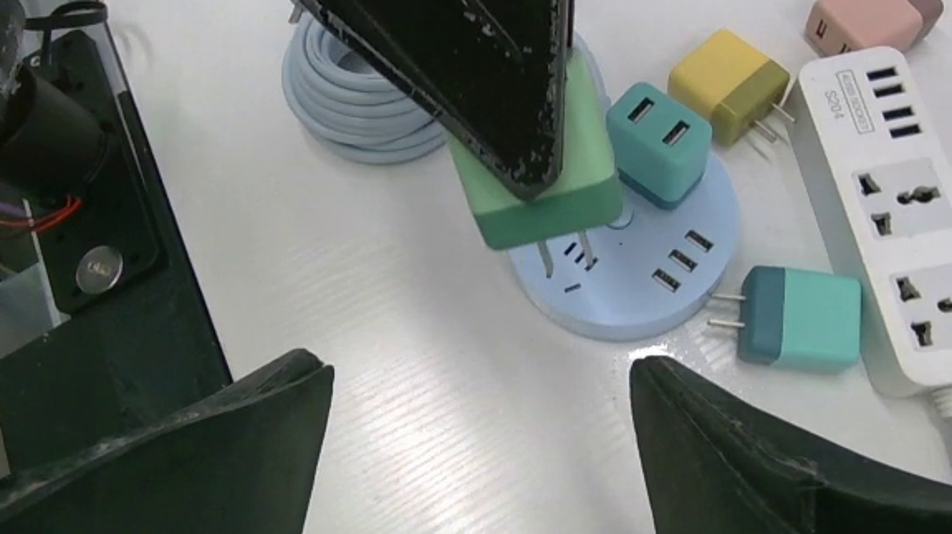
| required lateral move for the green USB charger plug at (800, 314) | Right |
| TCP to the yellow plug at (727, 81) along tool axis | 196 mm |
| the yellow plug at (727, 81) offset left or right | 117 mm to the right |
